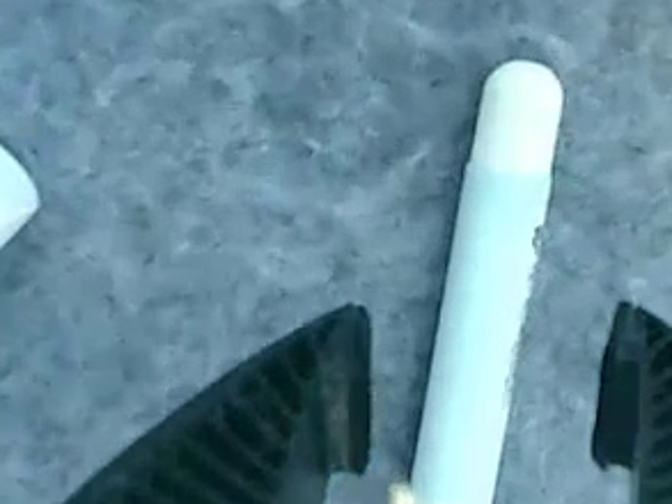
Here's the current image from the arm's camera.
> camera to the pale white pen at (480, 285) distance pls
Around 15.0 cm.
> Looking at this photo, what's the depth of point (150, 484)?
Around 10.0 cm.
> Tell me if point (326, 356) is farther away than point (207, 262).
No.
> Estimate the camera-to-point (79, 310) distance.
Around 16.2 cm.
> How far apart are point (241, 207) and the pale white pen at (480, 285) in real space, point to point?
Around 3.7 cm.
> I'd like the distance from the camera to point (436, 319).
Around 15.7 cm.
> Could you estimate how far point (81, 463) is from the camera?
Around 16.6 cm.
